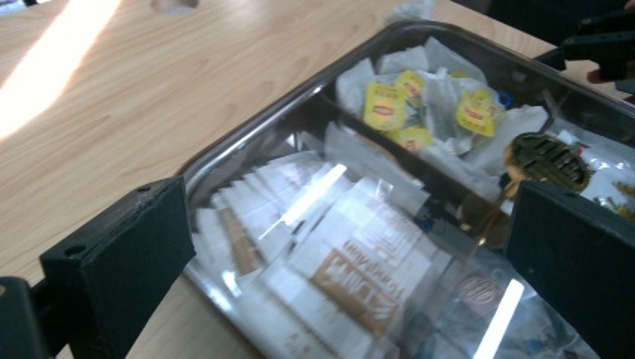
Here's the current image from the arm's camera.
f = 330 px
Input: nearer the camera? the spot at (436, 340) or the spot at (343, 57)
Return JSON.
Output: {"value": "spot at (436, 340)"}
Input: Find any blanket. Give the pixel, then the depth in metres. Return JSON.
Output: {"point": null, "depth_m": null}
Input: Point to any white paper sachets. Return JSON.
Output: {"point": [330, 247]}
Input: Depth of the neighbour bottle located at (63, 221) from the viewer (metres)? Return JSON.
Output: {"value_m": null}
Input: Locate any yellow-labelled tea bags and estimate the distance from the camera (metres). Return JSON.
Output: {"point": [420, 105], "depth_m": 0.222}
